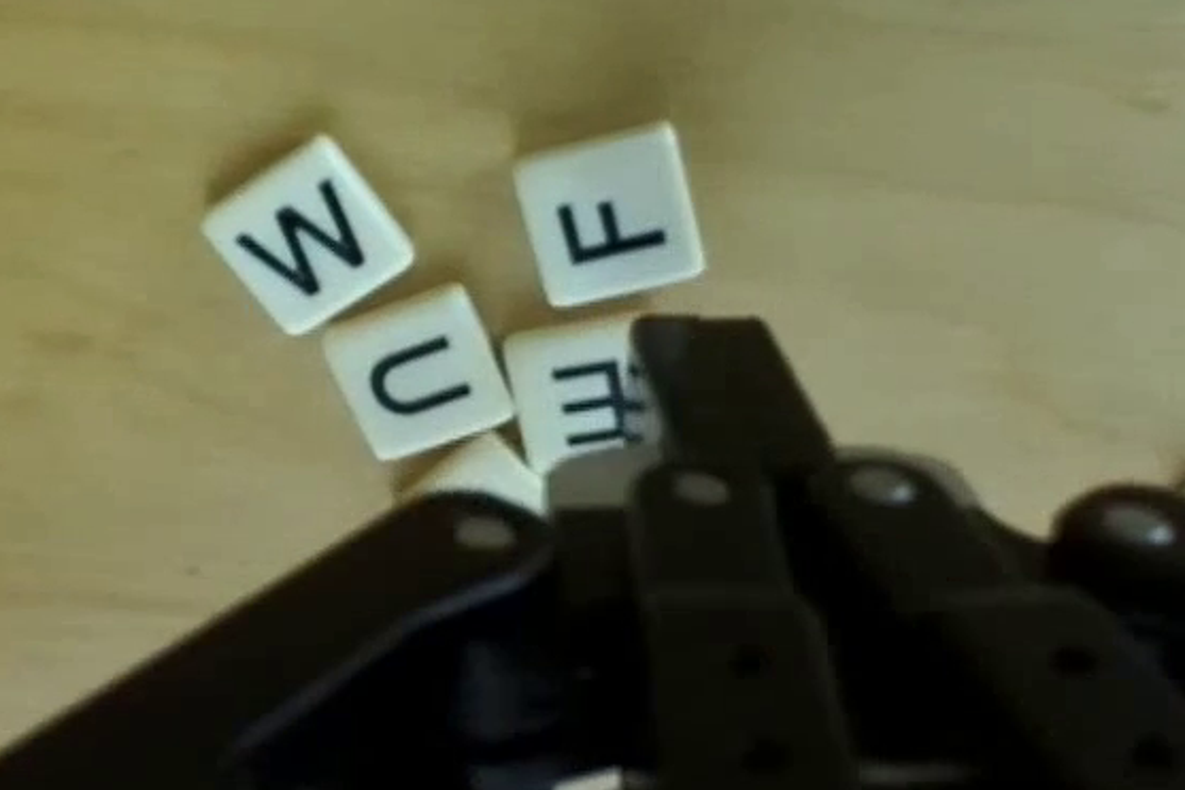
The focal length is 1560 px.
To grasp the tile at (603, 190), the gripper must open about 0.019 metres.
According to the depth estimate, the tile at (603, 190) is 0.178 metres from the camera.
